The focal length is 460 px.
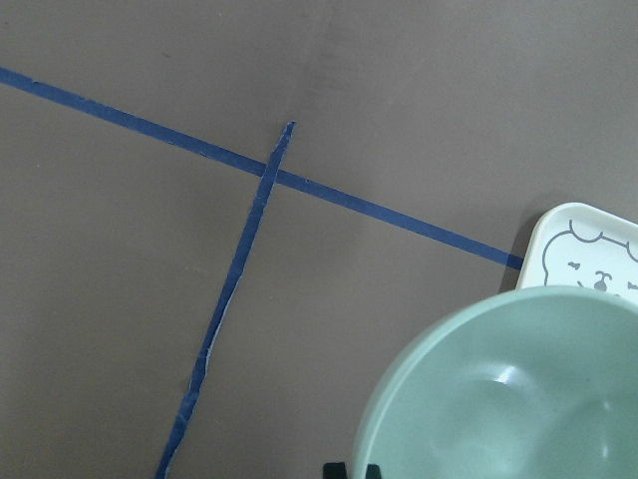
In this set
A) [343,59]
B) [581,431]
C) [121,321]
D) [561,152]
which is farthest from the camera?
[561,152]

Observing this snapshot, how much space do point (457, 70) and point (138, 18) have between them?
0.23 meters

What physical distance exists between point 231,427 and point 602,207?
33.5cm

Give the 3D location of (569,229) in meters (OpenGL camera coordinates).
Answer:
(0.198, 0.010, -0.367)

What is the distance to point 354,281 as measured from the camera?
342 mm

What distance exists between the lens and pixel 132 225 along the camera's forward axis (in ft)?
1.04

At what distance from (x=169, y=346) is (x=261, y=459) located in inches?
4.07

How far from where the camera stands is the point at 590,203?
0.37 meters

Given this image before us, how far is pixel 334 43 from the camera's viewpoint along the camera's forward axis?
341mm

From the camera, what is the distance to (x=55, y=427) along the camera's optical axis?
1.012 ft

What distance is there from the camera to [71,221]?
31.1 cm

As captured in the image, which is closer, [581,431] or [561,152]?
[581,431]

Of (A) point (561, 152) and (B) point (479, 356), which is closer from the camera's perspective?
(B) point (479, 356)

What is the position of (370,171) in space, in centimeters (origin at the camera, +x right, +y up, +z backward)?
(3.8, 5.3, -34.4)

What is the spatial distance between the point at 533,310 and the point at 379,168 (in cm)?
18.1

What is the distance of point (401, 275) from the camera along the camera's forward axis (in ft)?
1.14

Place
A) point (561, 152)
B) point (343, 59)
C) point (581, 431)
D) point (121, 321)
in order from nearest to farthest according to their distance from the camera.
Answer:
point (581, 431)
point (121, 321)
point (343, 59)
point (561, 152)

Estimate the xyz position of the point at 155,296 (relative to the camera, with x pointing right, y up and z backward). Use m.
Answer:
(-0.113, -0.038, -0.319)

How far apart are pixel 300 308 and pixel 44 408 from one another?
183 mm

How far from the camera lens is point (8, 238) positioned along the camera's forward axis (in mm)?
305

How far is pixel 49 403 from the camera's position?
12.12 inches

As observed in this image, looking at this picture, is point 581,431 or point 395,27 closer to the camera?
point 581,431

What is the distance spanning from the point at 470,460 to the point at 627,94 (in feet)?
1.12
